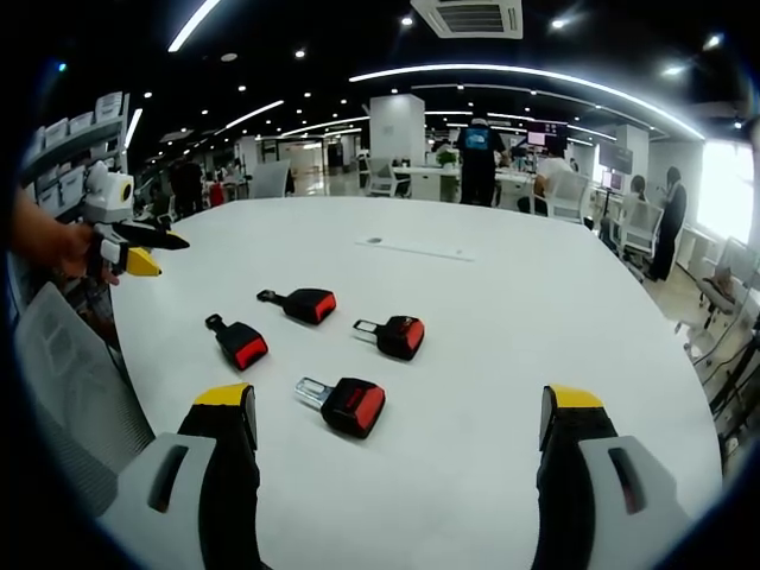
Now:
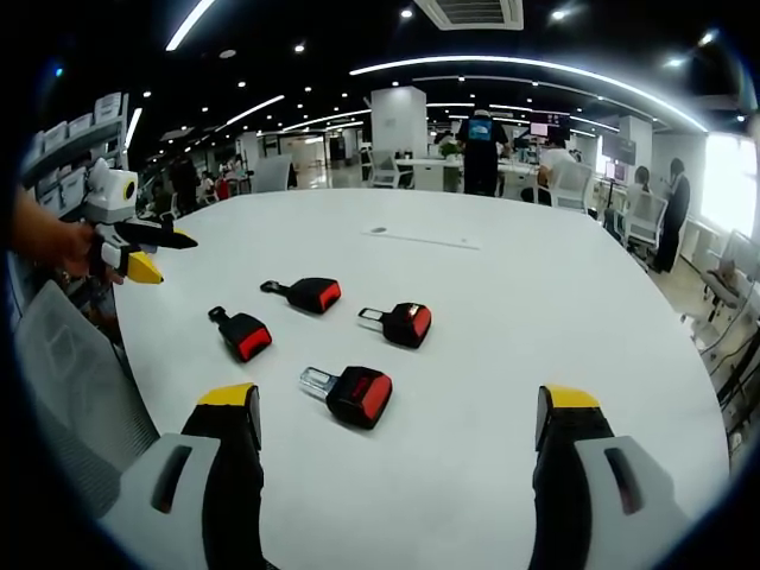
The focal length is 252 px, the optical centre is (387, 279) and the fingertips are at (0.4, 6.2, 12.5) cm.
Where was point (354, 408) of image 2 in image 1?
[347, 418]
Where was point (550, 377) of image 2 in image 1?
[548, 381]
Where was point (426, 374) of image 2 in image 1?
[420, 385]
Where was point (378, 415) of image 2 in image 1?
[371, 425]
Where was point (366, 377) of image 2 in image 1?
[360, 388]
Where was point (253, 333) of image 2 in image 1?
[250, 342]
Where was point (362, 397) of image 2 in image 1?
[356, 407]
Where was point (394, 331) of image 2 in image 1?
[388, 344]
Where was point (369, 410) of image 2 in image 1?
[363, 420]
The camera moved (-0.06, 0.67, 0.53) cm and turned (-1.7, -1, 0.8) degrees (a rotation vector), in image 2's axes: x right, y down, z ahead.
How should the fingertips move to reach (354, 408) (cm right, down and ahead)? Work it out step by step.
Same point in image 1: (347, 418)
Lens distortion: too large to triangulate
Depth ~ 19.0 cm
Right of the camera ~ -2.8 cm
Down from the camera ~ 10.8 cm
Offset = (right, down, depth) - fingertips = (-2.8, 10.8, 19.0) - (0.4, 6.2, 12.5) = (-3.2, 4.6, 6.5) cm
Is that point where the fingertips would close? no
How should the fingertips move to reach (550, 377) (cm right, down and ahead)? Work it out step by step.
Same point in image 1: (548, 381)
Lens distortion: too large to triangulate
Depth ~ 22.4 cm
Right of the camera ~ 18.2 cm
Down from the camera ~ 10.9 cm
Offset = (right, down, depth) - fingertips = (18.2, 10.9, 22.4) - (0.4, 6.2, 12.5) = (17.8, 4.7, 9.9) cm
Is that point where the fingertips would close? no
